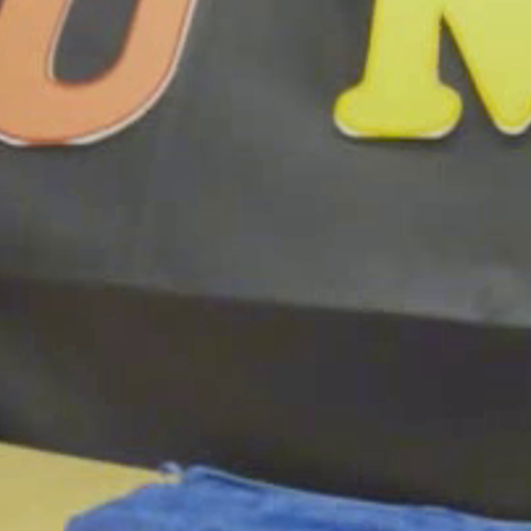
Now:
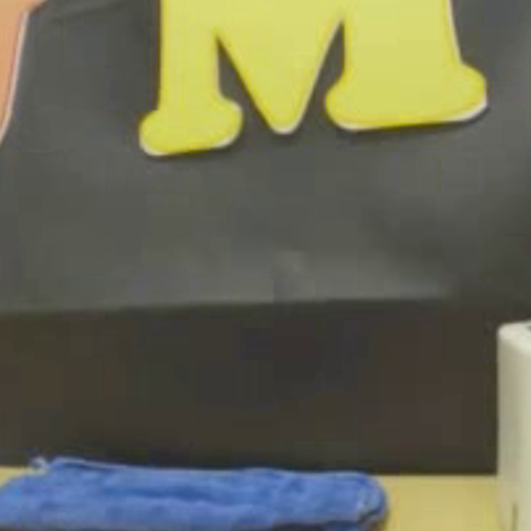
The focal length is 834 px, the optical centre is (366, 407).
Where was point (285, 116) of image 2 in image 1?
[513, 116]
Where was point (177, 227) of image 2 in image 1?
[365, 220]
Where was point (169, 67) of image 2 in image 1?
[380, 40]
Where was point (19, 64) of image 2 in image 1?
[193, 14]
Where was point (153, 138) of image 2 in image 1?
[352, 116]
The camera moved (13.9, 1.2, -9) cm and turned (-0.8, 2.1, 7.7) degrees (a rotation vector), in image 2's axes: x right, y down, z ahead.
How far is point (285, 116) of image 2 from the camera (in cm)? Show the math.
Match in image 1: (513, 116)
Lens distortion: too large to triangulate
Depth by eye ≈ 75.1 cm
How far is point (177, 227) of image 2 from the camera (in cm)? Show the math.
Match in image 1: (365, 220)
Lens distortion: too large to triangulate
Depth by eye ≈ 78.7 cm
